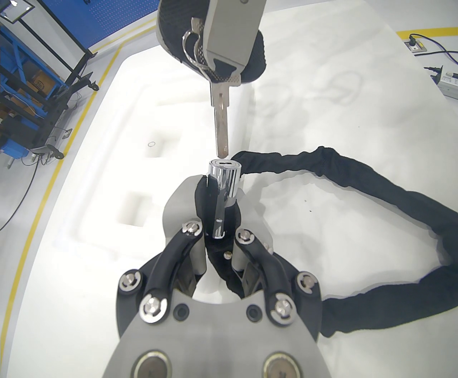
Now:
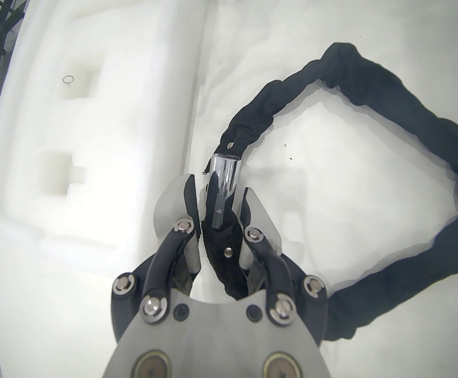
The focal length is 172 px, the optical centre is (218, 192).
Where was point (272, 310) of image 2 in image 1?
on the gripper
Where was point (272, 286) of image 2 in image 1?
on the gripper
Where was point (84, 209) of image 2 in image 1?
[153, 237]
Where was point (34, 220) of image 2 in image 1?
[107, 243]
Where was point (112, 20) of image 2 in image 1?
[188, 110]
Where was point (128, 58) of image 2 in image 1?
[200, 136]
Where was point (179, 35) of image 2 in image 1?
[236, 125]
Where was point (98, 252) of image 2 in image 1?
hidden
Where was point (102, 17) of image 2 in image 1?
[181, 107]
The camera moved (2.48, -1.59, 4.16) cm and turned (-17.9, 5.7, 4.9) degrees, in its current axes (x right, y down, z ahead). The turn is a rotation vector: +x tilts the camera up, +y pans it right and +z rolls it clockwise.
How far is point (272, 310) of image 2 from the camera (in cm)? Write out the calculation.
Same point in image 1: it moves with the camera, so can't triangulate
Estimated depth: about 5.7 cm
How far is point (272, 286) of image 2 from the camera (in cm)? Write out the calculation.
Same point in image 1: it moves with the camera, so can't triangulate
Estimated depth: about 6.5 cm
